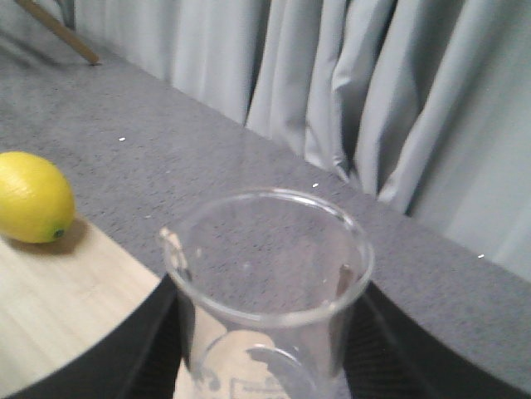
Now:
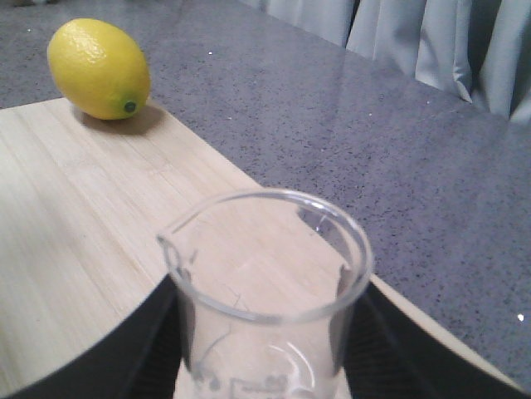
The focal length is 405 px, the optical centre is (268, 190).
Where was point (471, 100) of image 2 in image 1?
[348, 180]
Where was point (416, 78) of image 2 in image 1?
[305, 159]
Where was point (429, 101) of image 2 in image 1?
[316, 184]
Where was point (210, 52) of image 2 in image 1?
[121, 138]
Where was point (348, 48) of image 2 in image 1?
[248, 127]
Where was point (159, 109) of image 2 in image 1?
[81, 220]
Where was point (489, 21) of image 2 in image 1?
[357, 122]
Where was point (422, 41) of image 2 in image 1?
[308, 129]
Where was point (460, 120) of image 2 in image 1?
[339, 201]
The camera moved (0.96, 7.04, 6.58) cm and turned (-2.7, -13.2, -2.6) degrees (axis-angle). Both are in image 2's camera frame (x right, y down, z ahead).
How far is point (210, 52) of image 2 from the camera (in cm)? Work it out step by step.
Match in image 1: (121, 138)
Lens distortion: small
Without the rotation = (121, 138) rotated by (2.7, 13.2, 2.6) degrees = (222, 117)
Parallax in y = 117 - 52 = 65 px
Pixels from centre = 117 - 190 = -73 px
Depth = (focal length · move down - pixels from centre · move ahead) / parallax = (405 · 7.04 - (-73) · 6.58) / 65 = (2851.2 - (-480.34)) / 65 = 3331.54 / 65 = 51.3 cm
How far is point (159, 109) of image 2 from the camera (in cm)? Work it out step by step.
Match in image 1: (81, 220)
Lens distortion: small
Without the rotation = (81, 220) rotated by (2.7, 13.2, 2.6) degrees = (185, 193)
Parallax in y = 193 - 109 = 84 px
Pixels from centre = 193 - 190 = 3 px
Depth = (focal length · move down - pixels from centre · move ahead) / parallax = (405 · 7.04 - 3 · 6.58) / 84 = (2851.2 - 19.74) / 84 = 2831.46 / 84 = 33.7 cm
